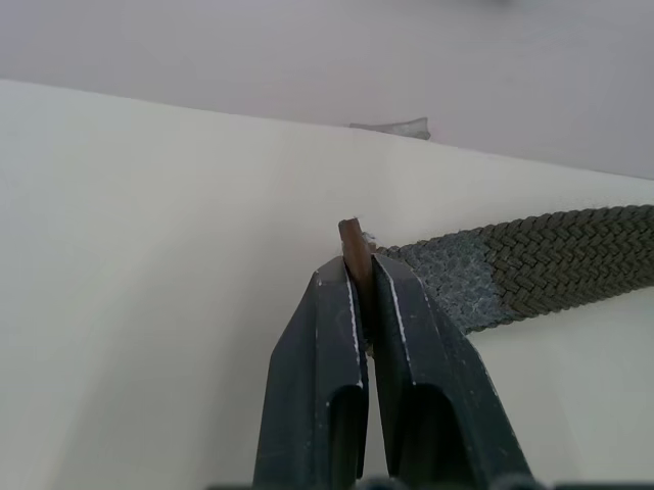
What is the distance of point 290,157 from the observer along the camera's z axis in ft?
0.494

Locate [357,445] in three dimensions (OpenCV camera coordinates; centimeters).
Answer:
(0.5, 3.3, 6.5)

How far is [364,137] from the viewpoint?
0.543ft

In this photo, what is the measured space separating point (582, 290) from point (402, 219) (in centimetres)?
5.7

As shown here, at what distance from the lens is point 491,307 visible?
0.109 metres

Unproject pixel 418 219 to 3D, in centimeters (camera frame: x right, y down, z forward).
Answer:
(2.9, -0.6, 12.9)

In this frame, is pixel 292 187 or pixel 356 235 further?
pixel 292 187

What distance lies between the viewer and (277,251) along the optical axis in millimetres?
122

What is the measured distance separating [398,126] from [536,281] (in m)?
0.093

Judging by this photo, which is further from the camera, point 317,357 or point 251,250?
point 251,250

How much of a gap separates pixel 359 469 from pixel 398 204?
0.087 m

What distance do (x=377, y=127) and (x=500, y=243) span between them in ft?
0.266

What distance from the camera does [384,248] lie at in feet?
0.389

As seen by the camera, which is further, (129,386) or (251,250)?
(251,250)

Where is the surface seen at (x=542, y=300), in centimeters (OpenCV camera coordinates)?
(6.1, 1.7, 11.3)

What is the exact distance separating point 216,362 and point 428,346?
57mm

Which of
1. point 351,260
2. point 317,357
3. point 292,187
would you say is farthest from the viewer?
point 292,187

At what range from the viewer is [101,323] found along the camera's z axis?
0.102 m

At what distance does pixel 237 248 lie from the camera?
12.1 centimetres

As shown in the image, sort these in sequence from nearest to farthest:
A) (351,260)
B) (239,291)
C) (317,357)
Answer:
1. (317,357)
2. (351,260)
3. (239,291)

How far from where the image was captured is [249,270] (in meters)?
0.117

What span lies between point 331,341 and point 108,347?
6.5cm

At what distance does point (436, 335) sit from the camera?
0.067m
